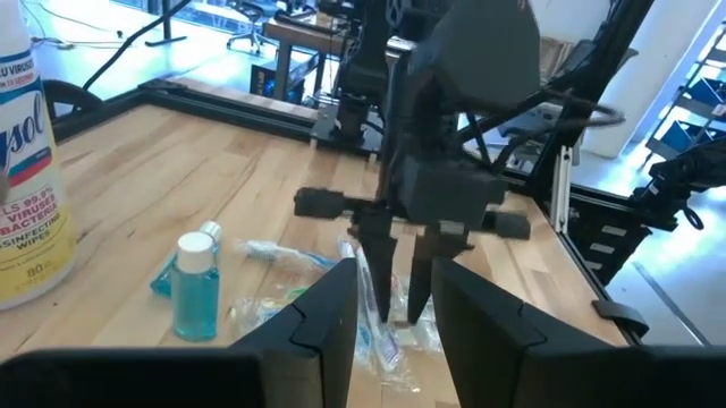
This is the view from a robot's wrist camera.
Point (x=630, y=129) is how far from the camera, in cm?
377.0

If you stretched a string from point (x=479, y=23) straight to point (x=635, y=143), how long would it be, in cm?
472.5

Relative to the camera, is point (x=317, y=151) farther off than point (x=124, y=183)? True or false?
True.

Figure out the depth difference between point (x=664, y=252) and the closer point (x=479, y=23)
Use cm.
237.0

